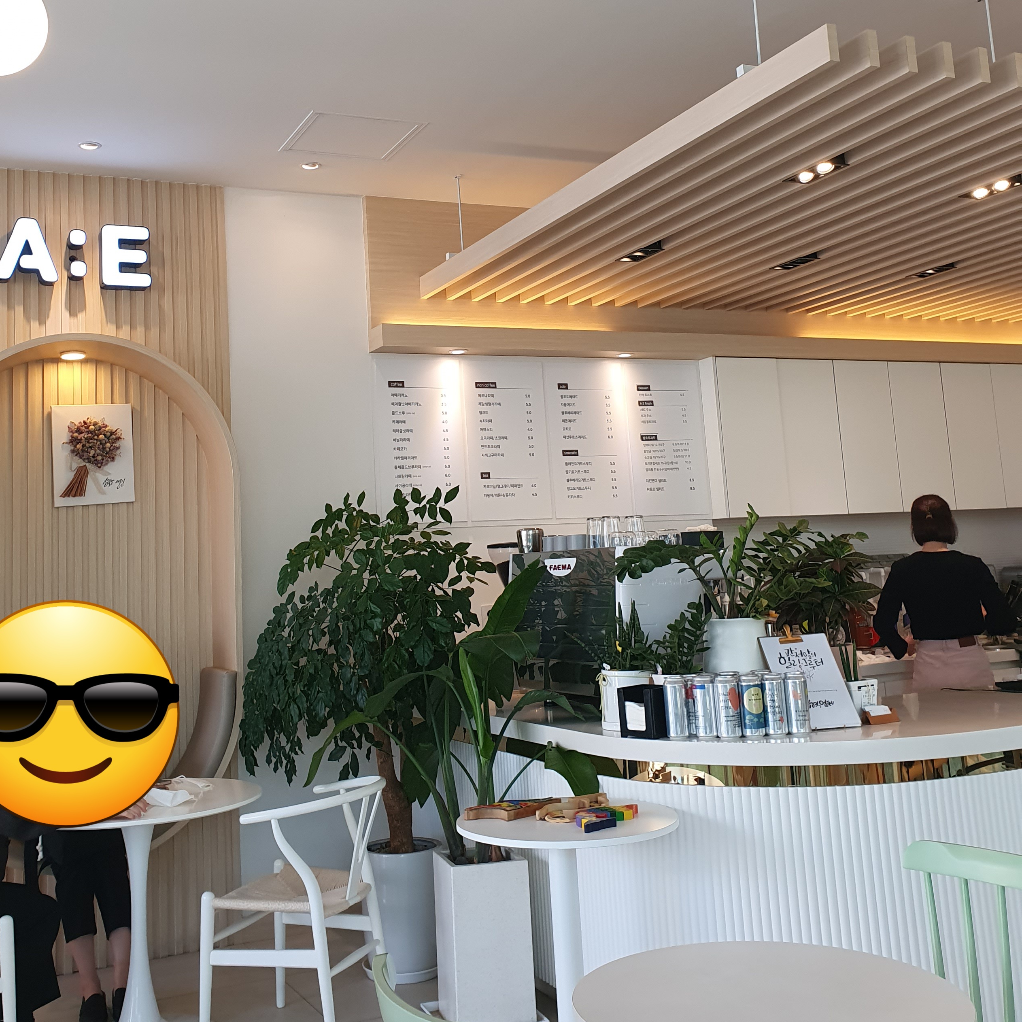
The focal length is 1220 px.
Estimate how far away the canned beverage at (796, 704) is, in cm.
344.7
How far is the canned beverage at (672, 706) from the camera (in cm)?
345.7
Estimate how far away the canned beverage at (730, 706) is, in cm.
340.5
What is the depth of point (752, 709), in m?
3.369
